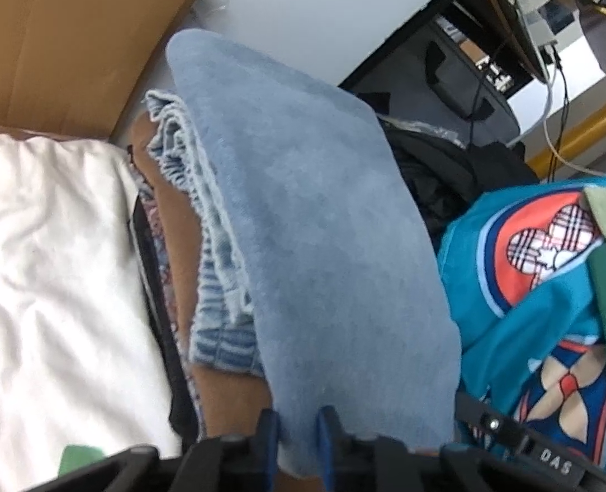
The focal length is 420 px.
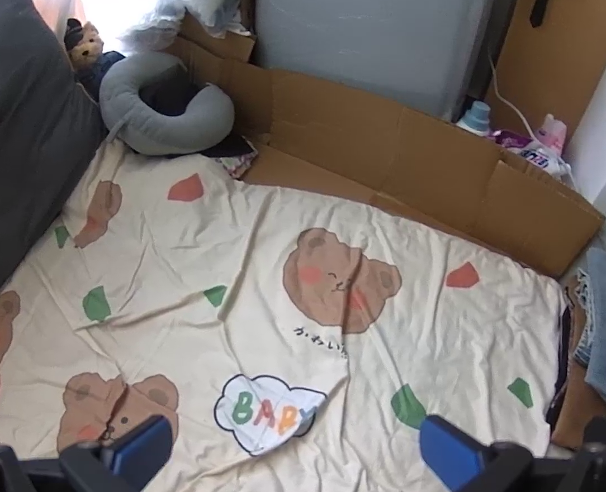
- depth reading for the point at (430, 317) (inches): 27.7
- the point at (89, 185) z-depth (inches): 31.1
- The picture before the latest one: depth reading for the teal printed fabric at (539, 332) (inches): 14.0
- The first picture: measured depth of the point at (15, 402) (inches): 8.2
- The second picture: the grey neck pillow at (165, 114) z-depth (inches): 33.1
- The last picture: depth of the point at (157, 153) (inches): 32.4
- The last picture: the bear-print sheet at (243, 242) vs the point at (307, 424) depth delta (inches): 8.6
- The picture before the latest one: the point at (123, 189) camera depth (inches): 14.1
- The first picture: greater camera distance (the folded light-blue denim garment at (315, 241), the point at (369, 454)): folded light-blue denim garment at (315, 241)
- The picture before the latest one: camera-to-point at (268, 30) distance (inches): 14.8
